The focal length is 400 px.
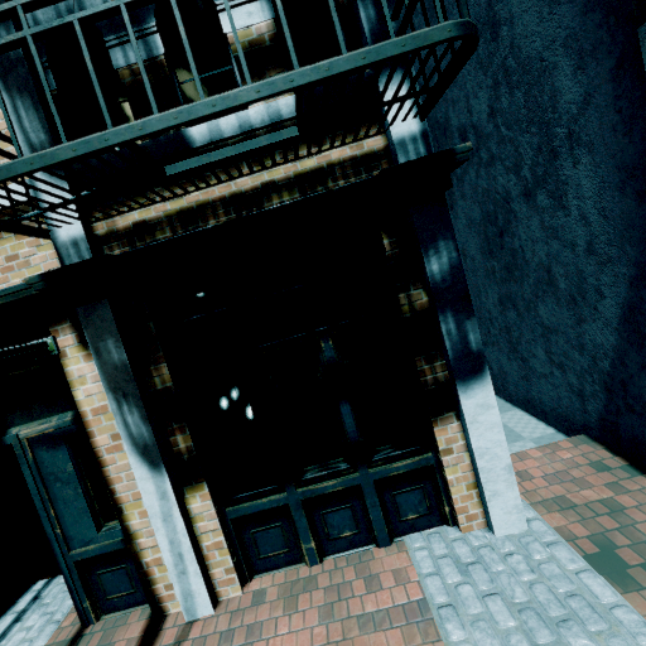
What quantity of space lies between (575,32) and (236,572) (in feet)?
18.9

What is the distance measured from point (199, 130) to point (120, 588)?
14.9 feet

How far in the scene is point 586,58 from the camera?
357 cm

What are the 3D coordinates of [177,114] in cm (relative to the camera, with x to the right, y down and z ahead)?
(-78, -111, 212)

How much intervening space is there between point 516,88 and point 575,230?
1.69 metres

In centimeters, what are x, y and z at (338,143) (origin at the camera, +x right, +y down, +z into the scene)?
(12, -155, 352)

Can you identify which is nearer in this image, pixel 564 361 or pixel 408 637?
pixel 408 637

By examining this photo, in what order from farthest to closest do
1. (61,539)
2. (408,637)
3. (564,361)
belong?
(564,361)
(61,539)
(408,637)

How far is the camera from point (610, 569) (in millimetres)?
3210

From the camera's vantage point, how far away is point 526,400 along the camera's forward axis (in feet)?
21.1

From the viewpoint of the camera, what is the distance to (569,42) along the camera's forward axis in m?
3.68

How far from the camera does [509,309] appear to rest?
616 cm

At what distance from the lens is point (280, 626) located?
11.1 ft

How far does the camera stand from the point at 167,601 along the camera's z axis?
3854mm

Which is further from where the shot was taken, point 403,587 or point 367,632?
point 403,587

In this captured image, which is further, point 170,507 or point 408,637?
point 170,507

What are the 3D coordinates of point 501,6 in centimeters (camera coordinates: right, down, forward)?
(185, -332, 441)

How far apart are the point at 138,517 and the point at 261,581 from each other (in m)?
1.39

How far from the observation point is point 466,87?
18.2ft

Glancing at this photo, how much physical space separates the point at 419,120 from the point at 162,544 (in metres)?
4.36

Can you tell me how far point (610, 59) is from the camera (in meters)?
3.35

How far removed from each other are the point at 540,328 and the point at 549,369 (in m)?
0.56

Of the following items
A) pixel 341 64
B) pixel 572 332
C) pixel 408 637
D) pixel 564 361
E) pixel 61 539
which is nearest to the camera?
pixel 341 64
